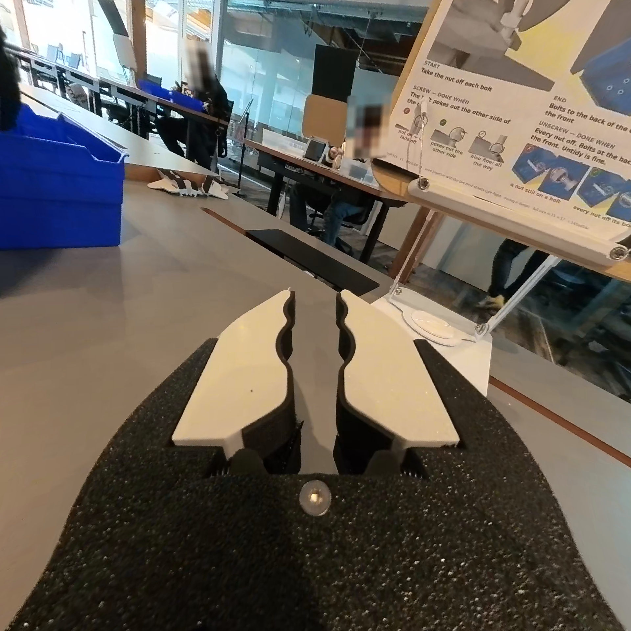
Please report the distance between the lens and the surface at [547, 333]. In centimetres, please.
I'd say 266.1 cm.

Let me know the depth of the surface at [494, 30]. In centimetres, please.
It's 26.4 cm away.

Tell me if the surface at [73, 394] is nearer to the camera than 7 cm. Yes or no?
no

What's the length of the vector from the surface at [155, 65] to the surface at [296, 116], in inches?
About 117.8 in.

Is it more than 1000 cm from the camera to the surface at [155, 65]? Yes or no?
no

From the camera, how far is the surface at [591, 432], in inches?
11.4 in from the camera.

